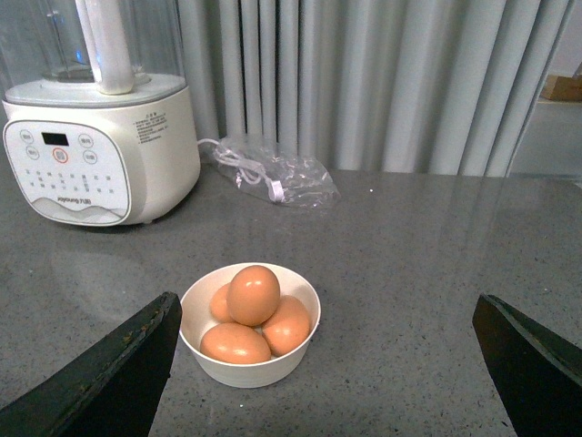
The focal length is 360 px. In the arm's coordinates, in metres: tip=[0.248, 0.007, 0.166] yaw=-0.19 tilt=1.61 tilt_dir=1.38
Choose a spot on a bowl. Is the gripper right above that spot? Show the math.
Bowl: at (246, 373)
Where the gripper would land: below the image
Gap right in the image ≈ -0.044 m
Gap up in the image ≈ 0.106 m
Image right, in the arm's axes = (cos(yaw), sin(yaw)) = (cos(-0.19), sin(-0.19)) = (0.982, -0.189)
Image up, in the arm's axes = (-sin(yaw), cos(yaw)) = (0.189, 0.982)
Move = gap right · image right + gap up · image up = -0.044 · (0.982, -0.189) + 0.106 · (0.189, 0.982) = (-0.023, 0.112) m
Goal = tip + move = (0.248, 0.007) + (-0.023, 0.112) = (0.225, 0.119) m
Length of the move = √((-0.023)² + 0.112²) = 0.114 m
Lined up (within 0.02 m)? 0.114 ≥ 0.02, so no
